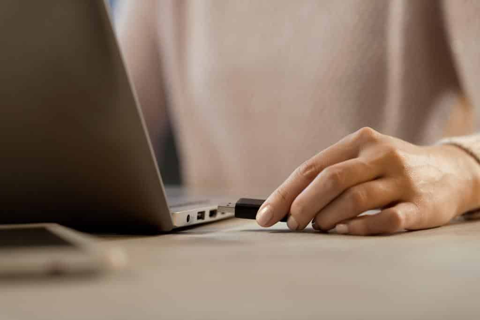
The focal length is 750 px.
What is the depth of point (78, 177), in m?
0.44
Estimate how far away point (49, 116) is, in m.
0.42
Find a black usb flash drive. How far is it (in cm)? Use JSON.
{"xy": [244, 208], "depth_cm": 49.0}
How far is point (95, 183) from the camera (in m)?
0.44
